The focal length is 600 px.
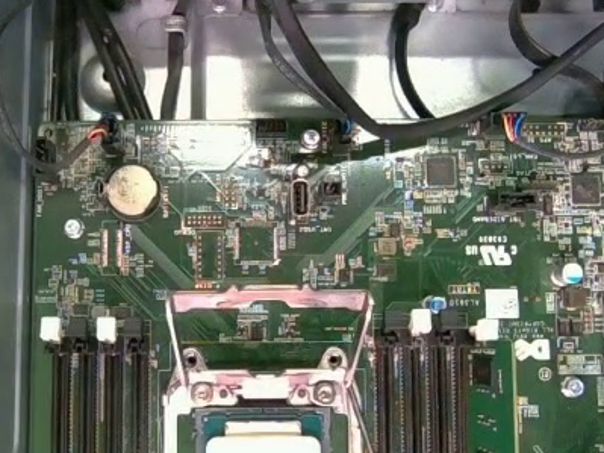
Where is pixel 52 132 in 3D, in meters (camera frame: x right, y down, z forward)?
(-0.101, -0.038, 0.237)

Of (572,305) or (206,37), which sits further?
(206,37)

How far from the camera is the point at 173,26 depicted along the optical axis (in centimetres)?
26.1

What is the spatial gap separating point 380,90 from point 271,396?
138mm

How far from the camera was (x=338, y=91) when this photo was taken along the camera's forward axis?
0.688ft

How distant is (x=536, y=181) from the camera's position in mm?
253

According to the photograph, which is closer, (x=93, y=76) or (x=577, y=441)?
(x=577, y=441)

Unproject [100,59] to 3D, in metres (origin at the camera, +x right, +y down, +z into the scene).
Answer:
(-0.086, -0.071, 0.256)

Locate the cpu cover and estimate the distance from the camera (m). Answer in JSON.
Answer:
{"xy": [223, 300], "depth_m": 0.231}

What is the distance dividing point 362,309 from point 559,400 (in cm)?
8.4

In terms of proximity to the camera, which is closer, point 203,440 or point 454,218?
point 203,440

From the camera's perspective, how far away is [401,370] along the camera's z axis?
0.231 metres

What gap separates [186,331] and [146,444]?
0.046m

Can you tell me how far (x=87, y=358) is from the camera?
8.57 inches

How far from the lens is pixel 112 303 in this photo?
0.228m

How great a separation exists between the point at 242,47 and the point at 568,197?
0.148 meters

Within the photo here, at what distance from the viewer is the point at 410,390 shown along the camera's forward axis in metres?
0.230

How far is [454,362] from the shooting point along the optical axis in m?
0.232
